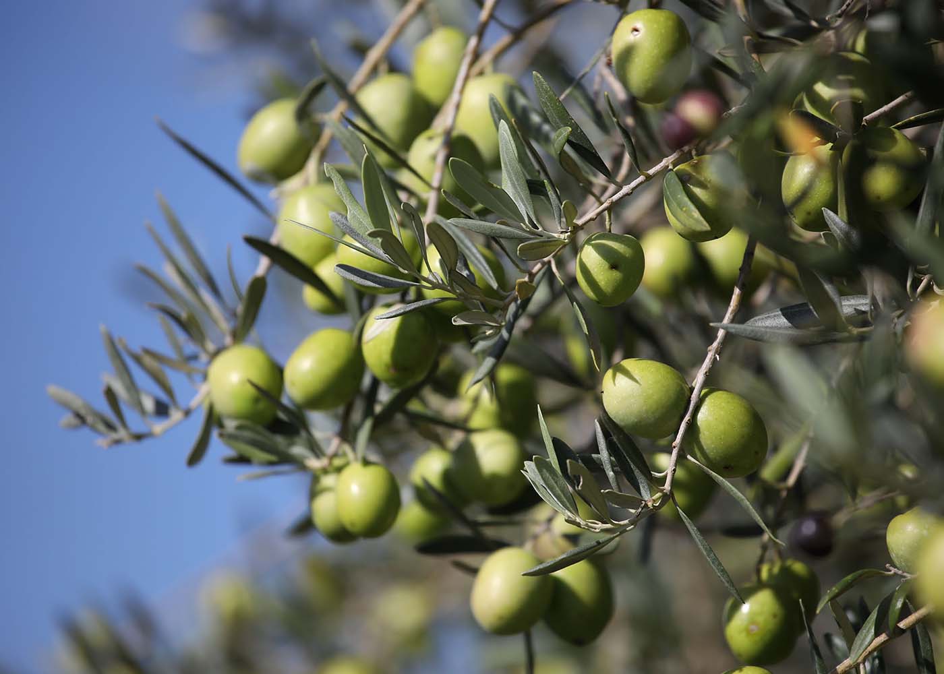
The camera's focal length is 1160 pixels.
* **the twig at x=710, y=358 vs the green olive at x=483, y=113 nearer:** The twig
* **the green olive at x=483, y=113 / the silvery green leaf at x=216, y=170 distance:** 8.4 cm
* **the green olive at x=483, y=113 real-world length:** 2.8 cm
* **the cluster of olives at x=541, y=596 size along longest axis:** 4.0 cm
